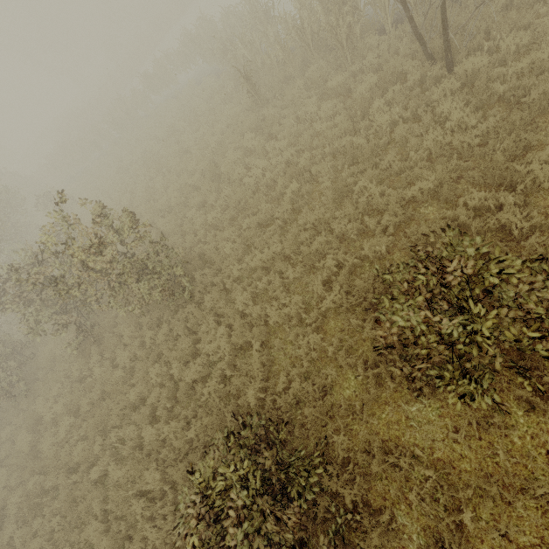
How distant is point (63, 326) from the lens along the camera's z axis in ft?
30.9

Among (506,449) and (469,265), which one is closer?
(469,265)

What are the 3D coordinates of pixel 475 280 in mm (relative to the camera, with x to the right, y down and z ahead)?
(2425, 68, 3396)

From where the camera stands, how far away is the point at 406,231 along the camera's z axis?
5.67 m

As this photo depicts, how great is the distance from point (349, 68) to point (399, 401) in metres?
10.2

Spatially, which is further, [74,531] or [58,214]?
[74,531]

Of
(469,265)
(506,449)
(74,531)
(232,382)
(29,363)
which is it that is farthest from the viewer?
(29,363)

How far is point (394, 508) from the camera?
14.4ft

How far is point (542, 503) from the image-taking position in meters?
3.65

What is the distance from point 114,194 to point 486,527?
19.0 m

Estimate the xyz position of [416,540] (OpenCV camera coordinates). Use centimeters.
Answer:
(209, 392, 411)

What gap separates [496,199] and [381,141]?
10.6 ft

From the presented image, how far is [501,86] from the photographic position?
6.02m

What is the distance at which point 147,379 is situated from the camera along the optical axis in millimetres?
7901

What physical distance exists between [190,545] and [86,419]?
26.5 feet

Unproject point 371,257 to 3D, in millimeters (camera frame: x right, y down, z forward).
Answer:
(2147, -376, 6176)

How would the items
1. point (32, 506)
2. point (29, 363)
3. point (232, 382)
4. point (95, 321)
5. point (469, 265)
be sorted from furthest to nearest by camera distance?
point (29, 363) → point (95, 321) → point (32, 506) → point (232, 382) → point (469, 265)

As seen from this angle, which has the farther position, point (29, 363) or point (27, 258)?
point (29, 363)

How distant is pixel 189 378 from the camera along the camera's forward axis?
698 cm

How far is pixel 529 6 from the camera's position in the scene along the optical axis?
6.36 m

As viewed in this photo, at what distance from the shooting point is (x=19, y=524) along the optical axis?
878 cm

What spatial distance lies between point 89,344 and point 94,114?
29.6 metres

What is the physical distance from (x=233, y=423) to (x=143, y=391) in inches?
137
